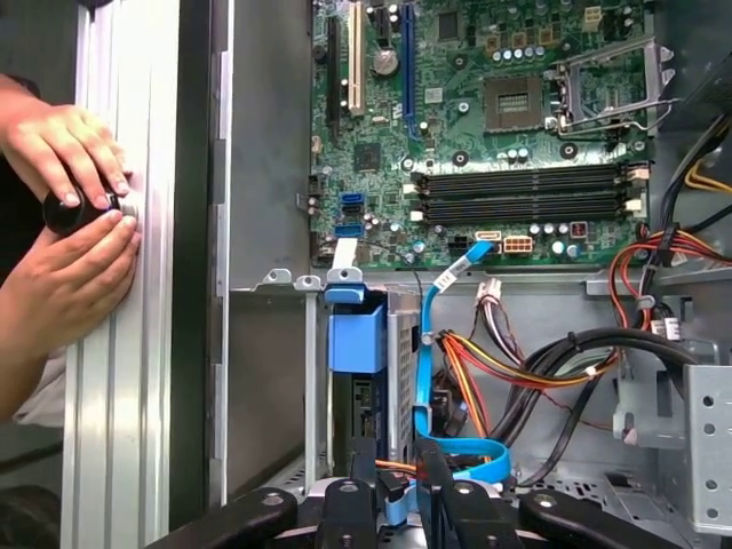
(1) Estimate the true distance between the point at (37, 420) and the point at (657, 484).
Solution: 880 mm
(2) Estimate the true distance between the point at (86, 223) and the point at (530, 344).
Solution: 388 mm
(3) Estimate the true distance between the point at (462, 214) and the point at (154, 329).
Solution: 302 mm
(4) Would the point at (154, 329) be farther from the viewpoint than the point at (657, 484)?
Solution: yep
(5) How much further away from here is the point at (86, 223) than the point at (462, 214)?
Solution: 74 mm
